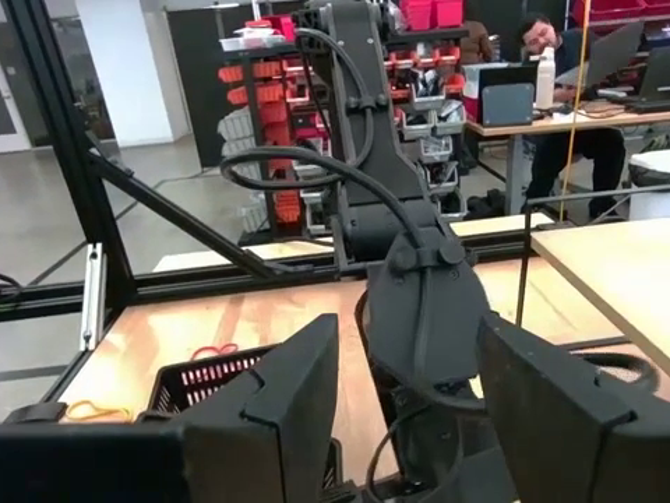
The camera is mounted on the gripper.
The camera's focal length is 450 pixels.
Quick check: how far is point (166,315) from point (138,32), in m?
~4.848 meters
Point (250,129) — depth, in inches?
Its depth is about 108.4 inches.
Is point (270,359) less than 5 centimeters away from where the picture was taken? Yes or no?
no
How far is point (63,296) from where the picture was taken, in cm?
The camera is 72.8 centimeters from point (63,296).
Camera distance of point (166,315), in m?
The camera is 0.679 meters from point (166,315).
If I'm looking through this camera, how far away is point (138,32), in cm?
Maybe 460.8 centimeters.
